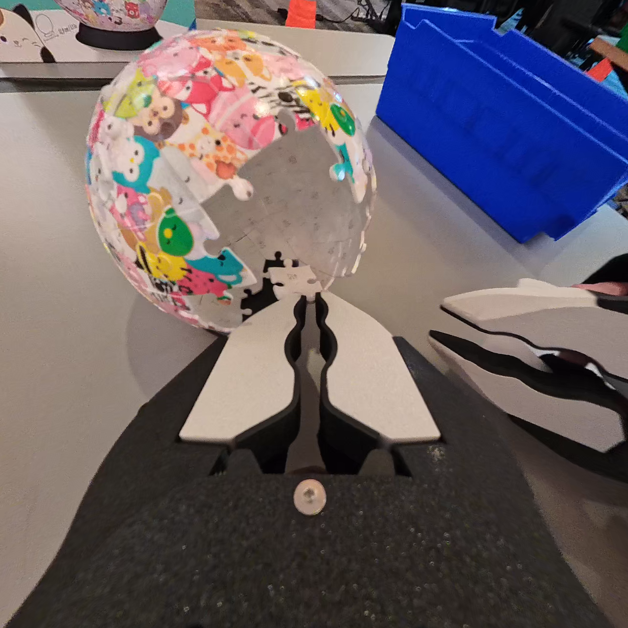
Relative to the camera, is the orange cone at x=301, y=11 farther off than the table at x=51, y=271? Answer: yes
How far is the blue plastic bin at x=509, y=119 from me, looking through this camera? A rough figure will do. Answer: approx. 26 cm
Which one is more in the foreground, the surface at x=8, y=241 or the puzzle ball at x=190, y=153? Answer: the puzzle ball at x=190, y=153
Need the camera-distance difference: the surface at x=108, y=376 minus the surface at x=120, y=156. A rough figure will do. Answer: approx. 7 cm
